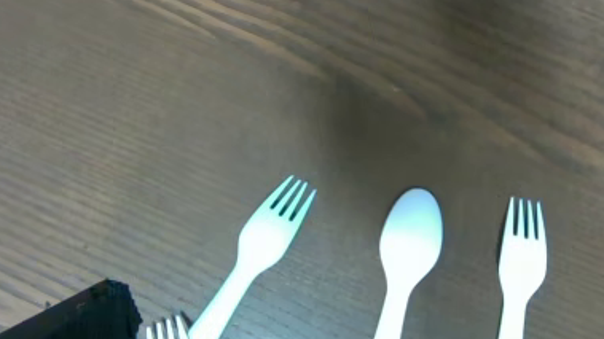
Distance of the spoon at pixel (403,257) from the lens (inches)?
Its depth is about 11.1 in.
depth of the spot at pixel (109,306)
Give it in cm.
Approximately 9.6 cm.
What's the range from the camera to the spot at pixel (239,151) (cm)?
Somewhere near 30.8 cm.
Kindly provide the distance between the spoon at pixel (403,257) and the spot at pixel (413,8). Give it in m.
Estimated: 0.153 m.
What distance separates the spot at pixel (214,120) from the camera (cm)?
Depth: 31.2 cm.
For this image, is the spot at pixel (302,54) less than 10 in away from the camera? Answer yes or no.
no
